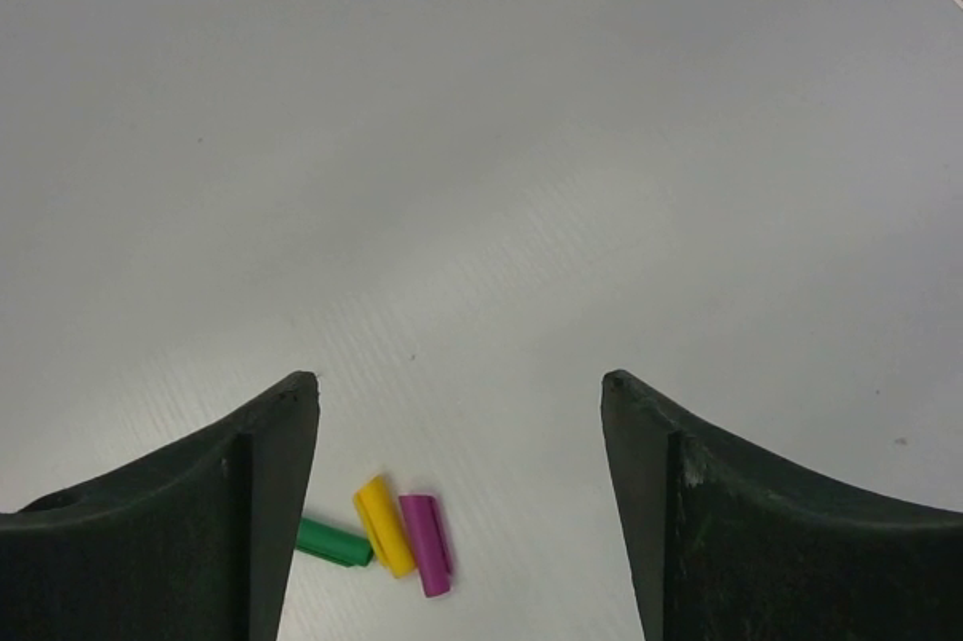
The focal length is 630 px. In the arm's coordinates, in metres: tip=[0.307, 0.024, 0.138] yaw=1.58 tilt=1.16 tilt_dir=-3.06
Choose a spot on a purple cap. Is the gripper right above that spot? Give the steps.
Purple cap: at (423, 519)
Spot straight below the gripper: (513, 430)
Gap right in the picture ≈ -0.037 m
Gap up in the picture ≈ -0.037 m
Picture right, in the arm's axes = (cos(yaw), sin(yaw)) = (cos(1.58), sin(1.58)) = (-0.009, 1.000)
Picture up, in the arm's axes = (-sin(yaw), cos(yaw)) = (-1.000, -0.009)
Move = gap right · picture right + gap up · picture up = -0.037 · (-0.009, 1.000) + (-0.037) · (-1.000, -0.009) = (0.037, -0.037) m
Goal = tip + move = (0.307, 0.024) + (0.037, -0.037) = (0.344, -0.013) m
Distance to move = √(0.037² + (-0.037)²) = 0.052 m
Lined up (within 0.02 m)? 0.052 ≥ 0.02, so no
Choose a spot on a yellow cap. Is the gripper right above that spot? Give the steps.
Yellow cap: at (373, 503)
Spot straight below the gripper: (513, 430)
Gap right in the picture ≈ -0.058 m
Gap up in the picture ≈ -0.030 m
Picture right, in the arm's axes = (cos(yaw), sin(yaw)) = (cos(1.58), sin(1.58)) = (-0.009, 1.000)
Picture up, in the arm's axes = (-sin(yaw), cos(yaw)) = (-1.000, -0.009)
Move = gap right · picture right + gap up · picture up = -0.058 · (-0.009, 1.000) + (-0.030) · (-1.000, -0.009) = (0.031, -0.058) m
Goal = tip + move = (0.307, 0.024) + (0.031, -0.058) = (0.338, -0.034) m
Distance to move = √(0.031² + (-0.058)²) = 0.066 m
Lined up (within 0.02 m)? 0.066 ≥ 0.02, so no
